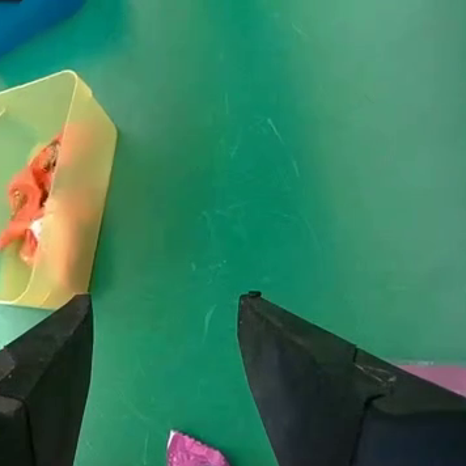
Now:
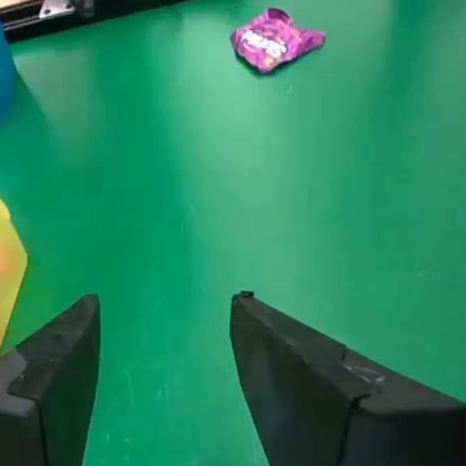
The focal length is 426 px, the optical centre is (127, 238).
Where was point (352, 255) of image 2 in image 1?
[440, 67]
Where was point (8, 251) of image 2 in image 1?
[96, 126]
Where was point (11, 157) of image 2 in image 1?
[92, 40]
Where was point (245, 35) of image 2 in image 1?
out of view
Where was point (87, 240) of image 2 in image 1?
[165, 104]
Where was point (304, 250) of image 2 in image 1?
[383, 72]
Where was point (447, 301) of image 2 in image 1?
out of view
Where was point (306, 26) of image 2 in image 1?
out of view
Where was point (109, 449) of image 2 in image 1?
[194, 276]
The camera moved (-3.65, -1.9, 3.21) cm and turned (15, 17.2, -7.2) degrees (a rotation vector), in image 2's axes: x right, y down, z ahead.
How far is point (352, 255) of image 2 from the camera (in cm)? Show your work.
Match in image 1: (440, 67)
Lens distortion: too large to triangulate
Depth by eye ≈ 26.2 cm
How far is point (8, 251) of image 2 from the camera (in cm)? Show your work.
Match in image 1: (96, 126)
Lens distortion: small
With the camera's turn undone = (96, 126) rotated by (-15, -17.2, 7.2) degrees = (-28, 226)
Disparity in x = -28 − 8 = -36 px
Pixels from centre = -28 − 127 = -155 px
Depth = (focal length × move right − pixels from centre × move ahead) / disparity = (426 × (-3.65) − (-155) × 3.21) / (-36) = (-1554.9 − (-497.55)) / (-36) = -1057.35 / (-36) = 29.4 cm
